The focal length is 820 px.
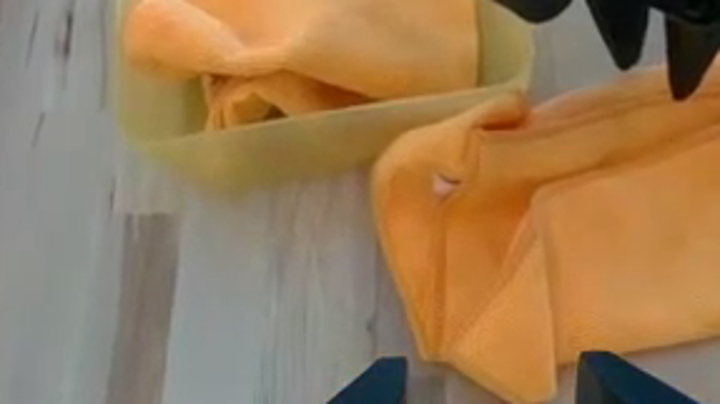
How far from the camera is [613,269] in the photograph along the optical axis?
344 mm

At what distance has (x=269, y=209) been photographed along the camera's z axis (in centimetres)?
40.8

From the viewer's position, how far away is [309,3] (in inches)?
15.22

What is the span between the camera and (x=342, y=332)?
0.377 metres

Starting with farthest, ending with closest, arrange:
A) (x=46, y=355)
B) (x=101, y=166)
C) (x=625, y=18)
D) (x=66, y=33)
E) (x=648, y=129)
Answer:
(x=66, y=33) > (x=101, y=166) > (x=46, y=355) > (x=648, y=129) > (x=625, y=18)

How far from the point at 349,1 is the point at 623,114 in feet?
0.445

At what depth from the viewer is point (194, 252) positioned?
1.329 ft

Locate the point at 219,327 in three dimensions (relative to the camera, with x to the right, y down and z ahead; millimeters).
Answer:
(-66, 60, 387)

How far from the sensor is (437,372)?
1.189 ft

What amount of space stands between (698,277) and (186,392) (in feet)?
0.773

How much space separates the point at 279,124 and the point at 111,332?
13.4cm

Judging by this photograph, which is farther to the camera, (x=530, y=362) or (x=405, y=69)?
(x=405, y=69)

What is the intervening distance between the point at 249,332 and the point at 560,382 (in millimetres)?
145

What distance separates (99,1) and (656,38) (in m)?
0.309

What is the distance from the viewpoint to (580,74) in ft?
1.363

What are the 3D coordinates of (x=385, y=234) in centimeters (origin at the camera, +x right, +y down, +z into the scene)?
(1.2, 1.5, 35.9)

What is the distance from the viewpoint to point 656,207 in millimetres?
353

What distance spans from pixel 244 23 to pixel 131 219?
11.4 cm

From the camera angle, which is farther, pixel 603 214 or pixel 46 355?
pixel 46 355

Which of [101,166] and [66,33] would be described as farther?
[66,33]

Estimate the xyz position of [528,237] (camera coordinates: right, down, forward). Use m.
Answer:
(0.072, 0.015, 0.345)

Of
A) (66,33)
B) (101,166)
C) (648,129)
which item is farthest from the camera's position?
(66,33)

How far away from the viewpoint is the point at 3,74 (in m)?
0.467
